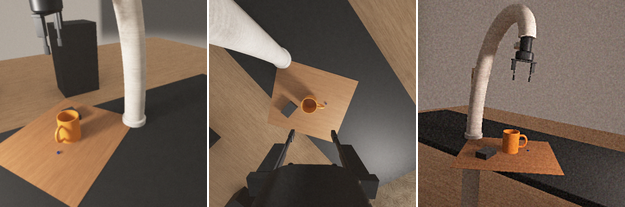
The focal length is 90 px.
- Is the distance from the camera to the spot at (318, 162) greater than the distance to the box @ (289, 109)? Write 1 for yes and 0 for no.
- 1
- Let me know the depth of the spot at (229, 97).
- About 54.7in
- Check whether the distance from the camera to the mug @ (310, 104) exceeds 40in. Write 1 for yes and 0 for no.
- 0
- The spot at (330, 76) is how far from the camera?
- About 16.9in
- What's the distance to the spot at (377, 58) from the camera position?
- About 15.8in
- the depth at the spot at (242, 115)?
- About 56.9in
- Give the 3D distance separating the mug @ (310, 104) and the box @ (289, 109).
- About 4.4in
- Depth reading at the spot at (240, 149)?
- About 63.3in
